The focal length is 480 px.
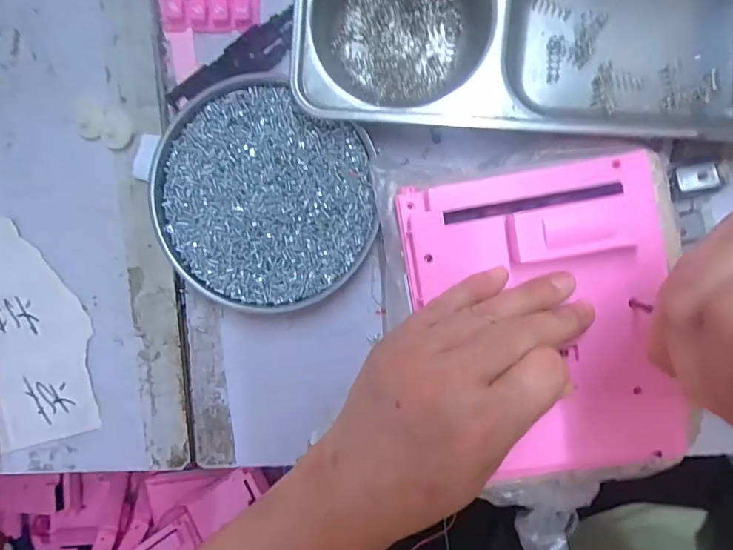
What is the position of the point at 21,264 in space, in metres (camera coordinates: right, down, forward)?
(-0.226, -0.007, 0.313)

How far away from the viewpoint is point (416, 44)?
0.291 m

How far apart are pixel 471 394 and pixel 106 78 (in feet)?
0.946

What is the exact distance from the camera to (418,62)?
0.956 ft

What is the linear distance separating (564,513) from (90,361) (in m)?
0.310

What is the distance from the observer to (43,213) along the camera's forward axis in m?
0.309

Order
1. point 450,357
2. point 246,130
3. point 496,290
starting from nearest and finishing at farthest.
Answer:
point 450,357, point 496,290, point 246,130

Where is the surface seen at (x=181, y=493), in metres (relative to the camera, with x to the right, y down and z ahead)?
(-0.322, 0.379, 0.832)

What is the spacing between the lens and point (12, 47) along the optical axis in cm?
30.6

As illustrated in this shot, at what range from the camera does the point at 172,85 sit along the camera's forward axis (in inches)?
11.92

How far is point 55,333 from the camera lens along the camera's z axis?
0.314 metres

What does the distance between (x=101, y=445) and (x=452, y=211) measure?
0.273 m

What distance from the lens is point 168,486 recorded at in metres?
0.821

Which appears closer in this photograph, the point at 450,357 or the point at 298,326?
the point at 450,357

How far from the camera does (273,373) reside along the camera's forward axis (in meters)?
0.318

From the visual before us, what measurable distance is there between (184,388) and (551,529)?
239 mm

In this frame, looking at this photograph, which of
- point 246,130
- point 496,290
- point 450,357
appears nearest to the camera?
point 450,357

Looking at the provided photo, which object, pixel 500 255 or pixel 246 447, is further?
pixel 246 447

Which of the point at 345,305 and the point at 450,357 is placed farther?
the point at 345,305

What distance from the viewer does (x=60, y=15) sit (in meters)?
0.302

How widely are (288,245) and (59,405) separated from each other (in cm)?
18.8

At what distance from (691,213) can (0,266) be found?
43.5 centimetres

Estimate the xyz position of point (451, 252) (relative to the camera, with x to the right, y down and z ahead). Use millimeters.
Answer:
(43, -11, 242)
